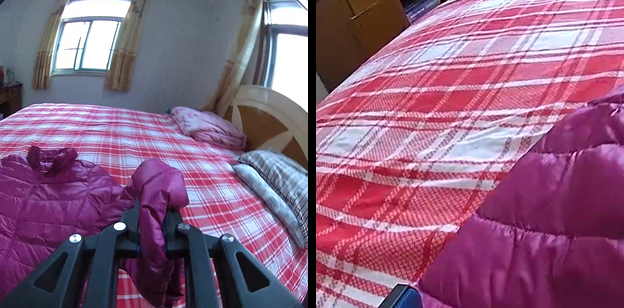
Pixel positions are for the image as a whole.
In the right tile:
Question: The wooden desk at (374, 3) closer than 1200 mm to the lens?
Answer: no

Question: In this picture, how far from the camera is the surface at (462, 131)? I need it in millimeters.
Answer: 275

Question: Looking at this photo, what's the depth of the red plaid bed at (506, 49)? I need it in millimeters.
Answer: 368

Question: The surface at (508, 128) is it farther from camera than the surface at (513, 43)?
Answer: no

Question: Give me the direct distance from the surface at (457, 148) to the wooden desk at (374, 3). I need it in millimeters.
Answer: 1601

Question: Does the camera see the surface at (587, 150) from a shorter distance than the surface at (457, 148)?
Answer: yes

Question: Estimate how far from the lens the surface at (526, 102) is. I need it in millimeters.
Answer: 271

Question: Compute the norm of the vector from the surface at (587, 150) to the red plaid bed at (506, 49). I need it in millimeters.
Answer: 246

